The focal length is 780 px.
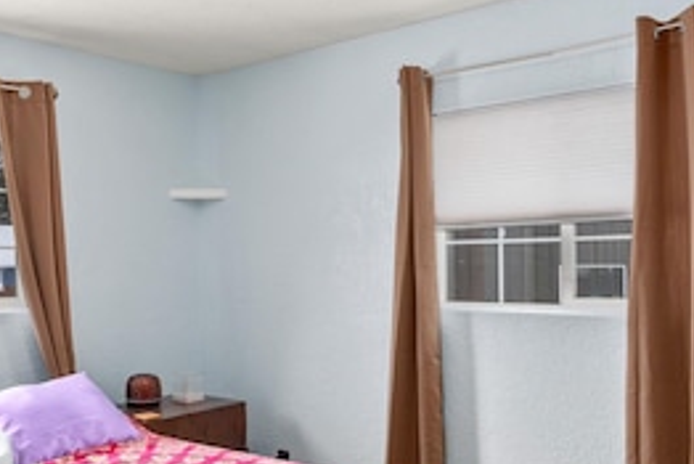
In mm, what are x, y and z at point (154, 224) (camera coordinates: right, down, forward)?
(-1112, -44, 4318)

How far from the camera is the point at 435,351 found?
3.59 meters

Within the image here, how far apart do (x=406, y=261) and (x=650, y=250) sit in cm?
101

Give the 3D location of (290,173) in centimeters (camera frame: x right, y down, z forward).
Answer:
(-33, -31, 425)

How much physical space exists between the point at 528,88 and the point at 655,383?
131 centimetres

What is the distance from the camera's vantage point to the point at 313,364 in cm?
412

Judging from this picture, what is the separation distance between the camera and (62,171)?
12.6 feet

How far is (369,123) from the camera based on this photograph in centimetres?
397

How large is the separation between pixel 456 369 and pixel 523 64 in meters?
1.38

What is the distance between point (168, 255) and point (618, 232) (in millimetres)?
2364

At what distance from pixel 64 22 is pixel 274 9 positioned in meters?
0.99

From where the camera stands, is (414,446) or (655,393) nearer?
(655,393)

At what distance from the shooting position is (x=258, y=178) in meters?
4.38

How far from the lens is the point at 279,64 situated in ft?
14.2

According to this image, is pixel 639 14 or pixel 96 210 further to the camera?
pixel 96 210

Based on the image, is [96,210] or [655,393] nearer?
[655,393]

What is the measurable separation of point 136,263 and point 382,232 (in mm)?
1381

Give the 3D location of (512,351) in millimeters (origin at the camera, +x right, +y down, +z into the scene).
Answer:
(693, 524, 3508)

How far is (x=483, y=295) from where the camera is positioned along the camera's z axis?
3677 millimetres

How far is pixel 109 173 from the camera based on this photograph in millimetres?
4080

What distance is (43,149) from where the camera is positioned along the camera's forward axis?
142 inches
